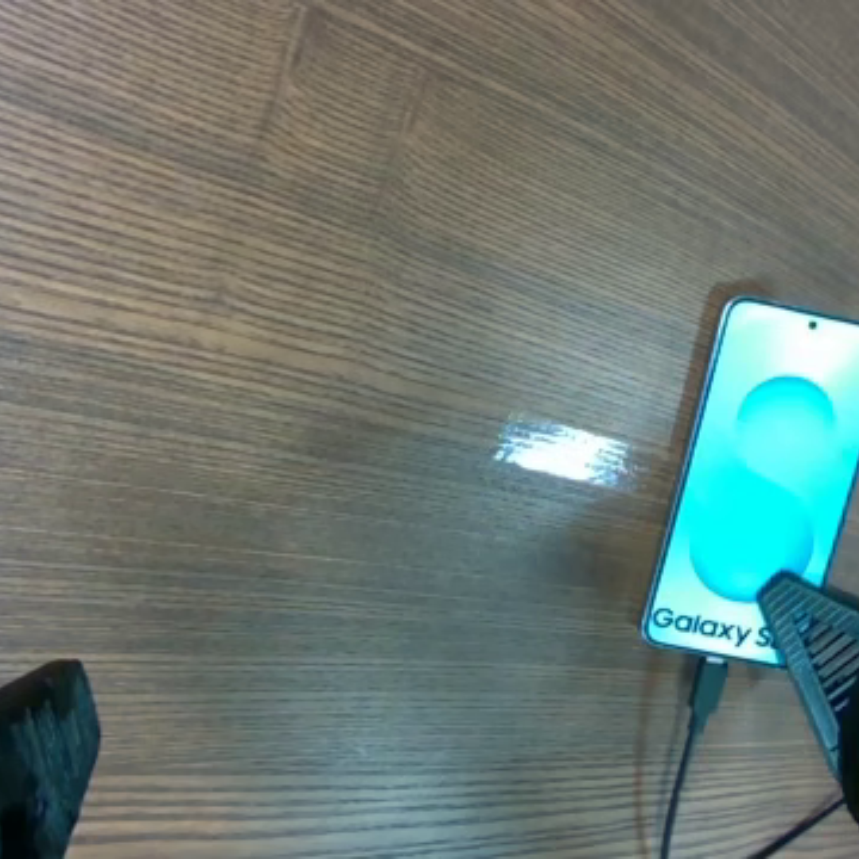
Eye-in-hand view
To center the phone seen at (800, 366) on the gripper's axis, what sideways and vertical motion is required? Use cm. right: 12.8 centimetres, down: 4.0 centimetres
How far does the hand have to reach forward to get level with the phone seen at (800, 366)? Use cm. 21.9 centimetres
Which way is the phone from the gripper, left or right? right
